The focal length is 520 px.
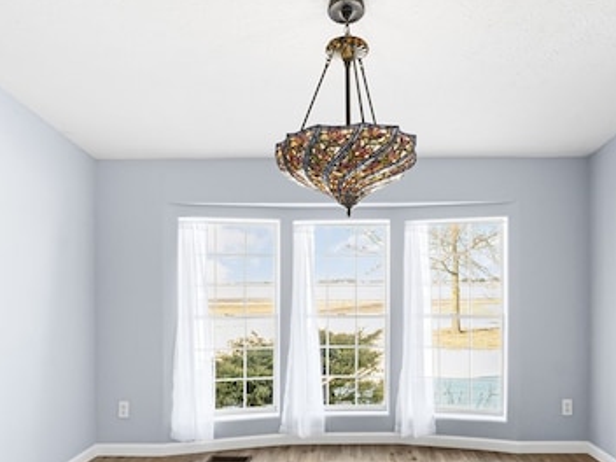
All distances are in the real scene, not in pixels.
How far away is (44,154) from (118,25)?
5.47 ft

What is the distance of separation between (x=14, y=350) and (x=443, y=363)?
3.31 m

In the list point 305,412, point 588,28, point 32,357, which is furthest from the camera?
point 305,412

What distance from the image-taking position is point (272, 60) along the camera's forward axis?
9.25 feet

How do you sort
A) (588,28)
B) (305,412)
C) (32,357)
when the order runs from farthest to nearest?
(305,412) > (32,357) > (588,28)

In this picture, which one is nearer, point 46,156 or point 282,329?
point 46,156

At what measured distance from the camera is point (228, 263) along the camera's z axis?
4811mm

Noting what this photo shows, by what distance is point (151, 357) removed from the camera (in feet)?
14.7

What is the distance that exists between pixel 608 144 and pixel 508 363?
195cm

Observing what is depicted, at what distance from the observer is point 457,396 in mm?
4468

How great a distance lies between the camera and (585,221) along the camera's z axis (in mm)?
4306

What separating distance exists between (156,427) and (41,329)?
133 centimetres

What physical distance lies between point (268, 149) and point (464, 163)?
1.69m

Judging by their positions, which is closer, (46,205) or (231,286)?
(46,205)

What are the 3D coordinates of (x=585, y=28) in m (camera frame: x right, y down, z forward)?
(1.29, -0.92, 2.40)

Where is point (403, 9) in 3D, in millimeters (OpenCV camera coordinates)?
(419, -936, 2298)

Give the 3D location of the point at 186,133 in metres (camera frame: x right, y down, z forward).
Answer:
(-0.88, -0.70, 4.00)

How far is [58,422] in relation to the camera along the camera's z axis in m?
3.83

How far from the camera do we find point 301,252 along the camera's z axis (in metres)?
4.71

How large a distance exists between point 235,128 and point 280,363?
2.11 metres

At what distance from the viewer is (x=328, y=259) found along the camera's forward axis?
15.8 feet

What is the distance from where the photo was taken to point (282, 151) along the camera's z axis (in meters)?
2.20

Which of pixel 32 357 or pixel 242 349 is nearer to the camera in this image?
pixel 32 357
